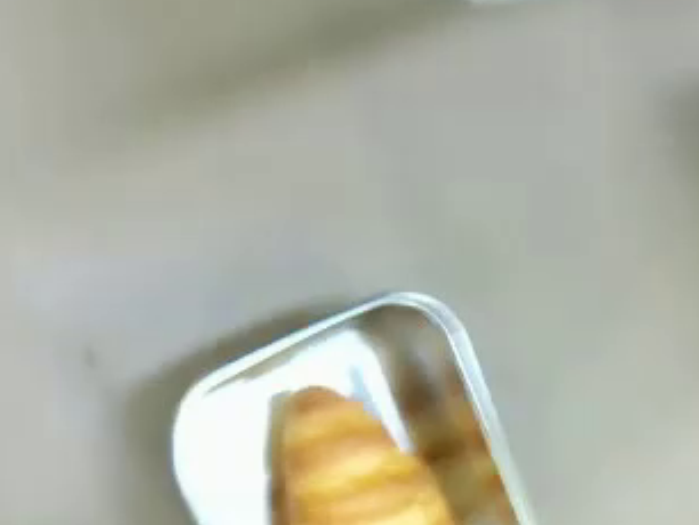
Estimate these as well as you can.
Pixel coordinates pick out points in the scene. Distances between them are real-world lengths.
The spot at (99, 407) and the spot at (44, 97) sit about five inches from each other.
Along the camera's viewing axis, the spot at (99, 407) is thirteen inches out.
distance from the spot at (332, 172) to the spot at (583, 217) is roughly six inches
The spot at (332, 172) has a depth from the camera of fifteen inches.
